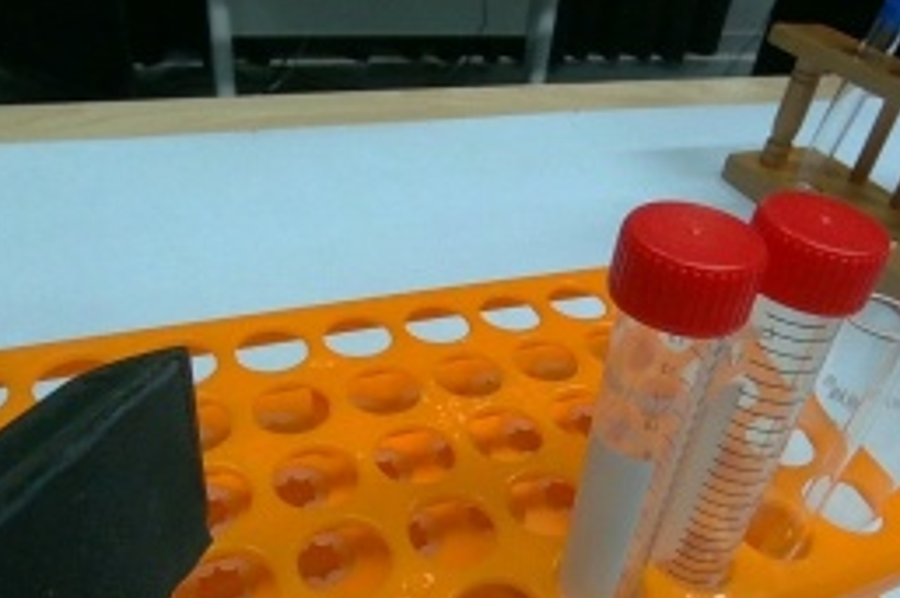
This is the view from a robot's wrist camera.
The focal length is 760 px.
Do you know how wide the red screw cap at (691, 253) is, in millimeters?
Something like 19 mm.
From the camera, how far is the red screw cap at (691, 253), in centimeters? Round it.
The camera is 10 cm from the red screw cap at (691, 253).
